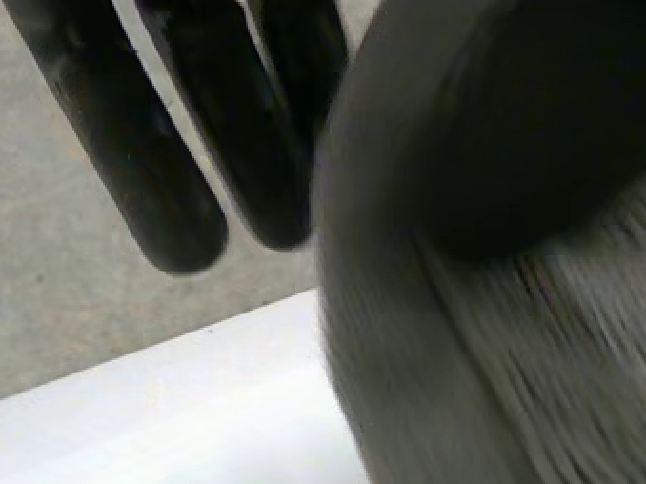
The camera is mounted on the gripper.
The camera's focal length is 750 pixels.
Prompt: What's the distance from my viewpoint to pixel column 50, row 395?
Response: 48.2 cm

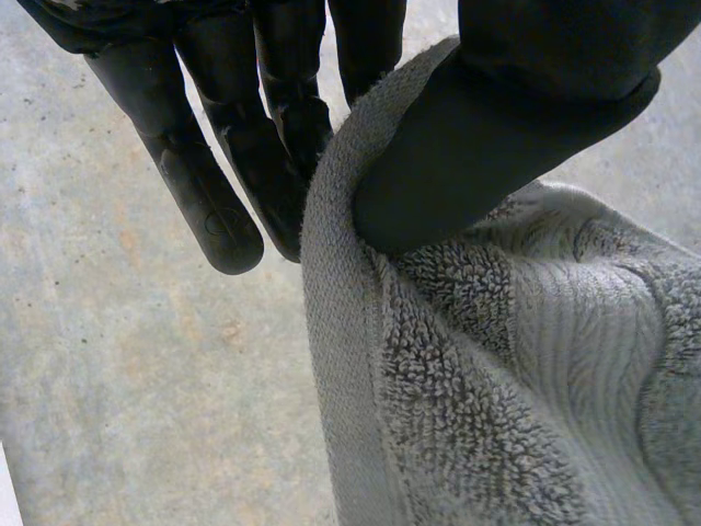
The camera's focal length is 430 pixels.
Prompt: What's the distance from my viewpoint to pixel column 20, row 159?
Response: 63.5 cm

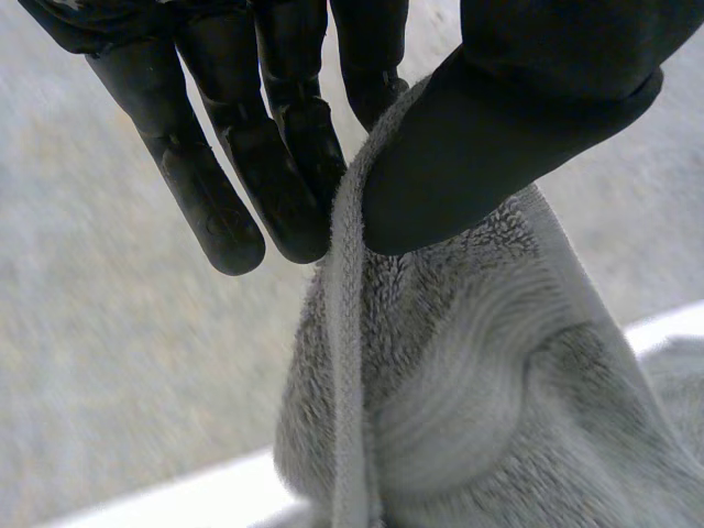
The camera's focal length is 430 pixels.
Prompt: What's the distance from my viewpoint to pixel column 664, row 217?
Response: 80.6 cm

